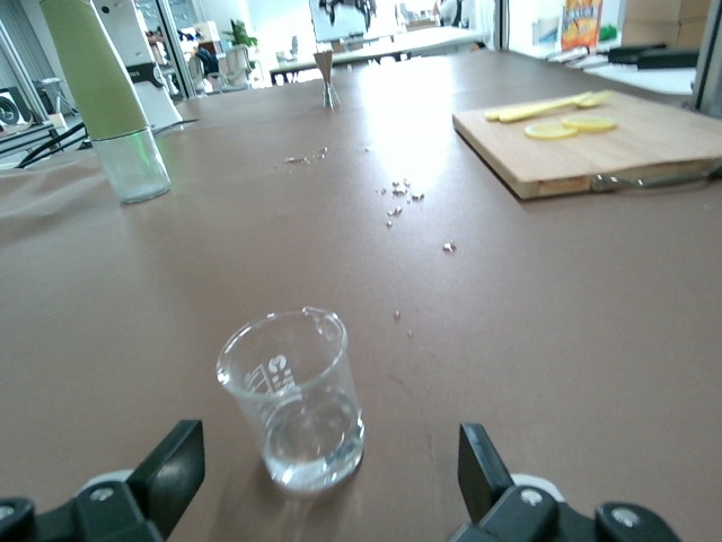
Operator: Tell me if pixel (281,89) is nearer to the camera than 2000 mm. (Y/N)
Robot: Y.
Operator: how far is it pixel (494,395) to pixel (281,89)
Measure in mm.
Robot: 1462 mm.
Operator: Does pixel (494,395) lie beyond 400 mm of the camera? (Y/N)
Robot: N.
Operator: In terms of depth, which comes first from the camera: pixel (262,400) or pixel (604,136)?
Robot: Pixel (262,400).
